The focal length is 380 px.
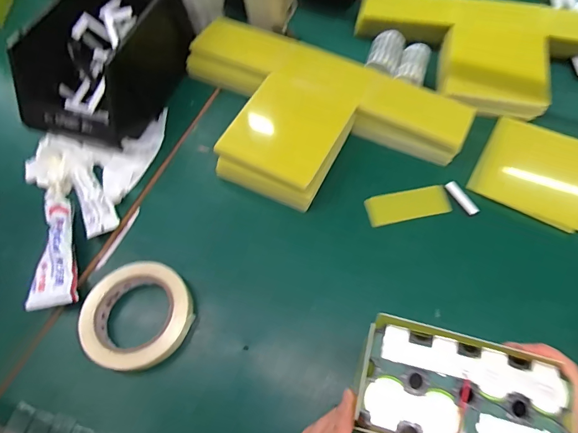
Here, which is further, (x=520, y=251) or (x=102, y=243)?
(x=102, y=243)

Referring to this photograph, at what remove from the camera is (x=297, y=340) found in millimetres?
419

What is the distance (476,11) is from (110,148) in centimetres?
58.5

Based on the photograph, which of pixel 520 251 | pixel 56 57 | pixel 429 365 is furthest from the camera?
pixel 56 57

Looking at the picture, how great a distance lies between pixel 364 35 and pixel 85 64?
43.7cm

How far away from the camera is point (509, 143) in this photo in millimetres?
497

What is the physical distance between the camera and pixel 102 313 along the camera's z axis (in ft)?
1.438

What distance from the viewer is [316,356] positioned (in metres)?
0.409

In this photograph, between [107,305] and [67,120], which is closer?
[107,305]

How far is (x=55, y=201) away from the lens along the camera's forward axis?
1.625ft

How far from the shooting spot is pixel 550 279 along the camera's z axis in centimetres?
41.8

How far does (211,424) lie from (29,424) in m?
0.177

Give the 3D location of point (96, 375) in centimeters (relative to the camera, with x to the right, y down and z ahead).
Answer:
(-19.8, 16.5, 41.5)

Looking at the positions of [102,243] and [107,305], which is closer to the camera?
[107,305]

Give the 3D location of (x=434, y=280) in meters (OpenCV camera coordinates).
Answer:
(0.172, 0.075, 0.438)

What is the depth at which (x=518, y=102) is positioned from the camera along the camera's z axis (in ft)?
1.669

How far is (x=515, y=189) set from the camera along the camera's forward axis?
470mm

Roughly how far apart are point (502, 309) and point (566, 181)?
0.641 ft

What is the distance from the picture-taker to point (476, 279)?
1.409 ft

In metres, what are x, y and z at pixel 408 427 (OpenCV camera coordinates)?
(0.079, 0.139, 0.247)

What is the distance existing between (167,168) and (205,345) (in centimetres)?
25.5

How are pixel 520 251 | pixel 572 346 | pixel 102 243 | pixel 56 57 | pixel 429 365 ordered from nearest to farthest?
1. pixel 429 365
2. pixel 572 346
3. pixel 520 251
4. pixel 102 243
5. pixel 56 57

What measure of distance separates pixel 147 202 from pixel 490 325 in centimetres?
44.7
